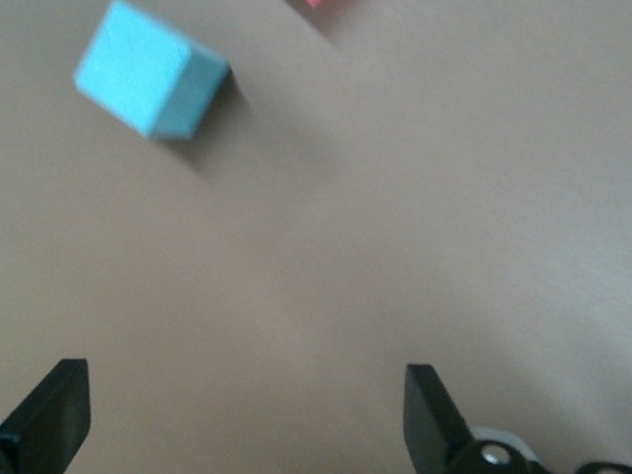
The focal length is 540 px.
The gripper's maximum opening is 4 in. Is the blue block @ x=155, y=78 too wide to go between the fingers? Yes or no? no
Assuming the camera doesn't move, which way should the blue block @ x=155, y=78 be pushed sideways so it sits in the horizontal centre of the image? right
